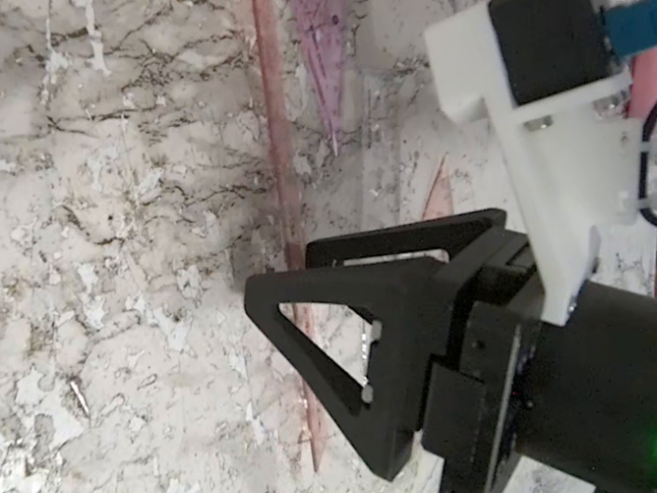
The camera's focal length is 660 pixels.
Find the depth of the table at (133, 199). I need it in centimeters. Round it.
Approximately 23 cm.

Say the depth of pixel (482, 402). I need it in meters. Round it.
Roughly 0.20 m.

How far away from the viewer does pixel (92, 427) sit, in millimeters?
Looks like 223 mm.

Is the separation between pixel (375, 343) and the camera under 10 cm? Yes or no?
no

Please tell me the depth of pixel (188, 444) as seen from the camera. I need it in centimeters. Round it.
Around 26 cm.

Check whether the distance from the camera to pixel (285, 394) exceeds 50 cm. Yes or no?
no

